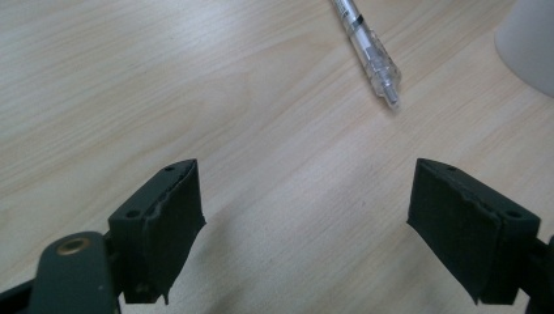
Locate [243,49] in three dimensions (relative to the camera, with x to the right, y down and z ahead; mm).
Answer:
(-20, -65, 170)

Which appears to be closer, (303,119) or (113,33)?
(303,119)

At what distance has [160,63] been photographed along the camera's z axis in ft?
0.55

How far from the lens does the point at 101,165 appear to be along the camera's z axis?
5.35 inches

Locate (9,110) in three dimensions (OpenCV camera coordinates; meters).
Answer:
(-0.144, -0.025, 0.152)

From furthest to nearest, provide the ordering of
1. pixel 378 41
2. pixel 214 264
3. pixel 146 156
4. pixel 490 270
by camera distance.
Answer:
1. pixel 378 41
2. pixel 146 156
3. pixel 214 264
4. pixel 490 270

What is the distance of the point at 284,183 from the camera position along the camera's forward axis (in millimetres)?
131

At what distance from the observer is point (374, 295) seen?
4.29 inches

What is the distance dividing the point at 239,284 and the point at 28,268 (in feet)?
0.29

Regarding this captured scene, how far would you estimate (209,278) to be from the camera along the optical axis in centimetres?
11.3

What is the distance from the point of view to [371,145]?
5.47 inches

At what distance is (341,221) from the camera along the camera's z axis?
12.2cm

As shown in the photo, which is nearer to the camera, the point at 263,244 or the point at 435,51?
the point at 263,244

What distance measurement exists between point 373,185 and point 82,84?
6.53 inches

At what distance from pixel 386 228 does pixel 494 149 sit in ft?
0.23

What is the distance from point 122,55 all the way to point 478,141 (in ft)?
0.67

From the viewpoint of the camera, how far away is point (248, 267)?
11.4cm
